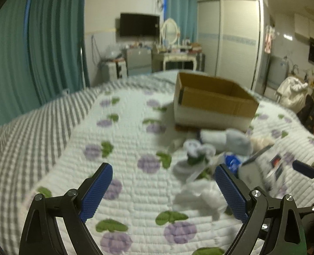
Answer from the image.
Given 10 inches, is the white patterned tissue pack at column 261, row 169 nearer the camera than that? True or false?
true
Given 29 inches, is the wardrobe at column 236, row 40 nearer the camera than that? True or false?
false
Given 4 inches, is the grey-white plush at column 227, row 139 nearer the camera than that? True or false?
false
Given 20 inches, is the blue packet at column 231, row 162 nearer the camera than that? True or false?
true
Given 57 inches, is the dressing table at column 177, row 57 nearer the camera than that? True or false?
false
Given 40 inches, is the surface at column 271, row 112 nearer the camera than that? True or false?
true
